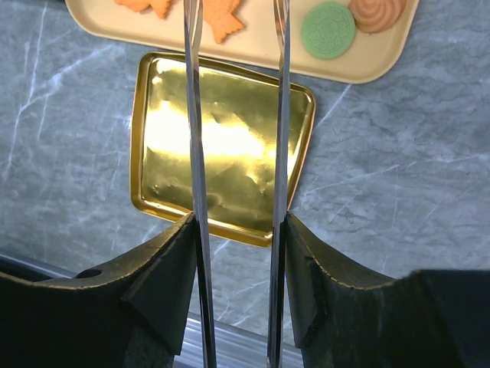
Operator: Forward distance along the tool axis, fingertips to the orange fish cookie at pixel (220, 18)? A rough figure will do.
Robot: 0.19 m
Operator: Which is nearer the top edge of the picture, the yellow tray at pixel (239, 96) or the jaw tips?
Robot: the yellow tray at pixel (239, 96)
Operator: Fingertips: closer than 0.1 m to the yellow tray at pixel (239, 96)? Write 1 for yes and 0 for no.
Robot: 0
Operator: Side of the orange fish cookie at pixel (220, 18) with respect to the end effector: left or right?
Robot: left
